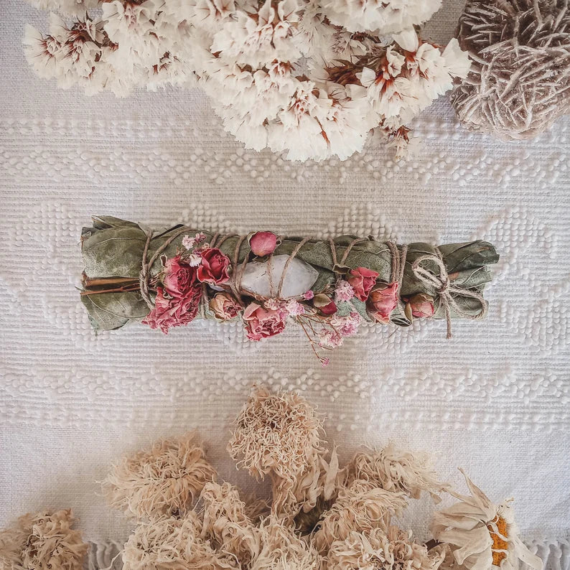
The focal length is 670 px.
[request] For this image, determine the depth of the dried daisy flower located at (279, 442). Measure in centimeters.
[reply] 31.1cm
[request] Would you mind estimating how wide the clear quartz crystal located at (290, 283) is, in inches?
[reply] 0.7in
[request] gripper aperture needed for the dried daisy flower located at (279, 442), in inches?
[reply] 1.7in
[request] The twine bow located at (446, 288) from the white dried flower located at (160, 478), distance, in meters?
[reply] 0.161m
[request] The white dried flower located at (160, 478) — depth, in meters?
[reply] 0.320m
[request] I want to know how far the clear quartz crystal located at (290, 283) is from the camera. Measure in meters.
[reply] 0.294m
